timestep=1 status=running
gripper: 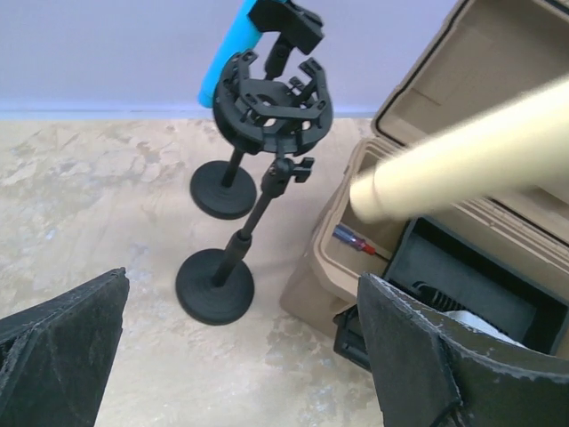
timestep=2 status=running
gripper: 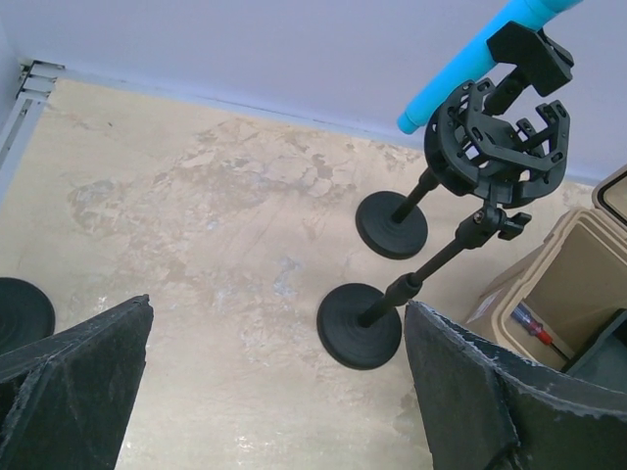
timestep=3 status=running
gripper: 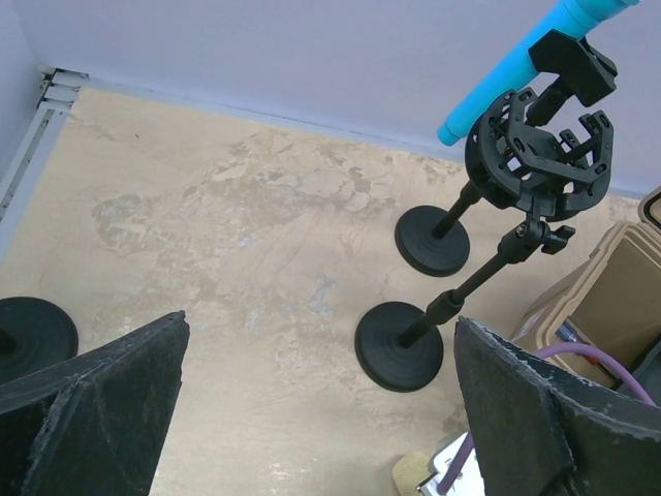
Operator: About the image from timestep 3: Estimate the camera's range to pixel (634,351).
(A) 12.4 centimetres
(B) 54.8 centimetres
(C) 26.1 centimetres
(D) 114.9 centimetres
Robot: (B)
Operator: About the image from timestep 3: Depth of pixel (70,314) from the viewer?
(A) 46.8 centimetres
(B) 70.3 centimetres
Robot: (A)
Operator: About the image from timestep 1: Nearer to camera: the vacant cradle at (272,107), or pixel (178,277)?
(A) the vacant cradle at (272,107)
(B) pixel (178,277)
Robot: (A)
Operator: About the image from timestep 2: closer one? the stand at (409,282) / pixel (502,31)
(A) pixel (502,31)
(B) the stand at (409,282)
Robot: (A)
